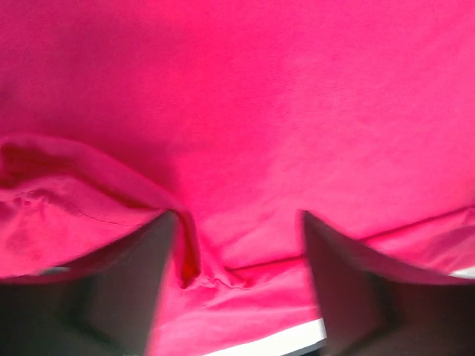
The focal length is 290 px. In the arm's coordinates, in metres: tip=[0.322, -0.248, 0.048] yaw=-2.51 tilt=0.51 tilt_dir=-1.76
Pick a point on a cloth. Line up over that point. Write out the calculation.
Cloth: at (236, 115)
Going straight down, the gripper lands at: (215, 184)
Error right in the image ≈ 0.013 m
Error up in the image ≈ 0.041 m
Image right, in the arm's axes = (cos(yaw), sin(yaw)) = (cos(-2.51), sin(-2.51)) = (-0.807, -0.590)
Image up, in the arm's axes = (-sin(yaw), cos(yaw)) = (0.590, -0.807)
Move = error right · image right + error up · image up = 0.013 · (-0.807, -0.590) + 0.041 · (0.590, -0.807) = (0.014, -0.041) m
Goal = tip + move = (0.322, -0.248) + (0.014, -0.041) = (0.336, -0.289) m
Distance to move = √(0.014² + (-0.041)²) = 0.043 m
Lined up already (within 0.02 m)? 0.043 ≥ 0.02, so no
